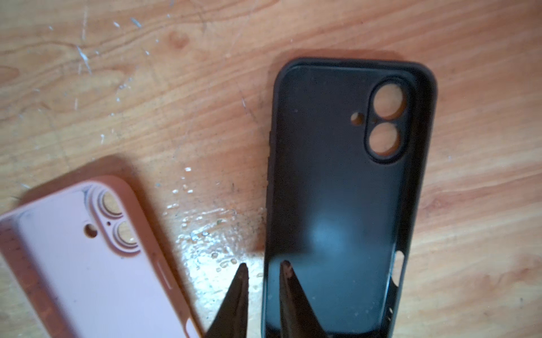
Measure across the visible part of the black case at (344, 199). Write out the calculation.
True size ≈ 8.2 cm
Endpoints: (266, 196), (418, 203)
Size in the image = √((418 − 266)² + (203 − 196)²) = 152 px
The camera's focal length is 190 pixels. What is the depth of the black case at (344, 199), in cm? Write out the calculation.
Distance = focal length × true size / size in the image = 190 × 8.2 / 152 = 10.2 cm
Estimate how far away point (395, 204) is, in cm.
10.5
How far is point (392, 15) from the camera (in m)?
0.093
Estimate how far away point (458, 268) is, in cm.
11.3
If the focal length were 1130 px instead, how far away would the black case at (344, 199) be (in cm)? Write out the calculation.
Distance = focal length × true size / size in the image = 1130 × 8.2 / 152 = 61.0 cm
